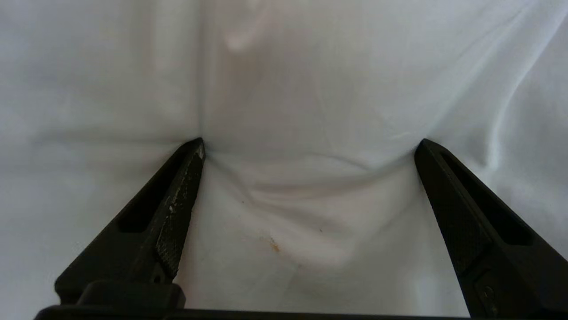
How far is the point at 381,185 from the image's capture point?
13.3 cm
